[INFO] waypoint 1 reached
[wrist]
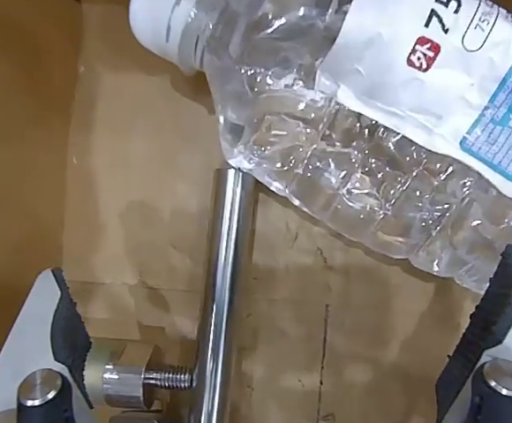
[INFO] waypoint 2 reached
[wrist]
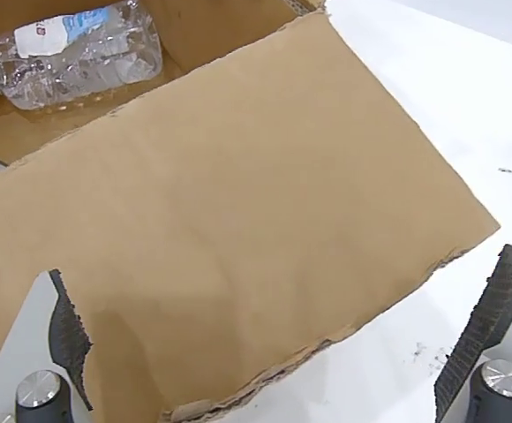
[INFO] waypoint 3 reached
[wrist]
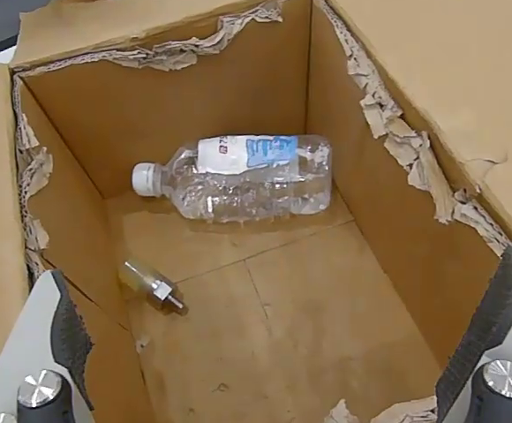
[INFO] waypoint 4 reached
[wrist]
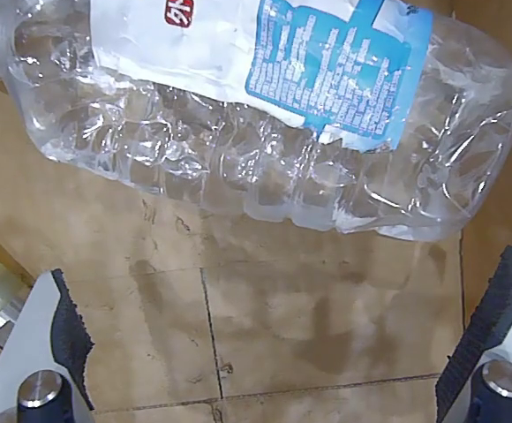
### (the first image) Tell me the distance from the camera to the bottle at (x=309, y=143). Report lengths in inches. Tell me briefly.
Depth: 5.3 inches.

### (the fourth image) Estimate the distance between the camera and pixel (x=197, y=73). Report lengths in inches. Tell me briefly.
4.8 inches, roughly.

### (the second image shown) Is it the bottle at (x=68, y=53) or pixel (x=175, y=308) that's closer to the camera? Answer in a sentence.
Pixel (x=175, y=308) sits closer.

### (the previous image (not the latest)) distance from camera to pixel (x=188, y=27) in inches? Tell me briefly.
Roughly 12.9 inches from the viewpoint.

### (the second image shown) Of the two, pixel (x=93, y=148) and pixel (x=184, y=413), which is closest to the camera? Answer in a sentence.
Pretty sure it's pixel (x=184, y=413).

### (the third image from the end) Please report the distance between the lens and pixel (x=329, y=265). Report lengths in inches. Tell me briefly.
6.2 inches, roughly.

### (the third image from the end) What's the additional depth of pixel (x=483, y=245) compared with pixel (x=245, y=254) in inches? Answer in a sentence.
It's 5.3 inches deeper.

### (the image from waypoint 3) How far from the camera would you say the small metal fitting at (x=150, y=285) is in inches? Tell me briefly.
Maybe 14.1 inches.

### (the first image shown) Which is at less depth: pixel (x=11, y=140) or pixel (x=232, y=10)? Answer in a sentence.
Pretty sure it's pixel (x=232, y=10).

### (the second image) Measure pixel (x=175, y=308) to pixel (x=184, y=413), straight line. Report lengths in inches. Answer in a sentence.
They're about 1.4 inches apart.

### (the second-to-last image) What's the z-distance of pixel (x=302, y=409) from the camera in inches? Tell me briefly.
Depth: 11.9 inches.

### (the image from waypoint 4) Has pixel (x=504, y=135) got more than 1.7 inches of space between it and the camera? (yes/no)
yes

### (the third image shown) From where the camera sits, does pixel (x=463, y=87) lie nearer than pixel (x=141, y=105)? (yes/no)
yes

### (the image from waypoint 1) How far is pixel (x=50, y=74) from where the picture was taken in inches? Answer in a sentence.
That's 6.7 inches.

